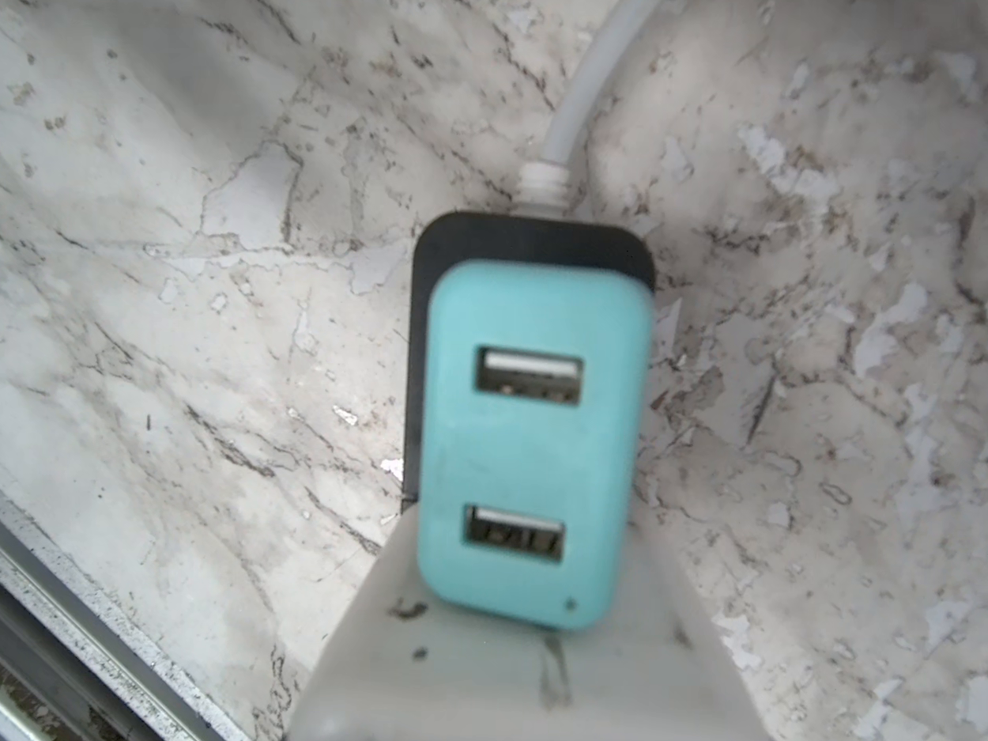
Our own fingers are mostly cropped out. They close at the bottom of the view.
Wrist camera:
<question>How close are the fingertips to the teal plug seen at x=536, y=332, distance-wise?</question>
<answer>Roughly 69 mm</answer>
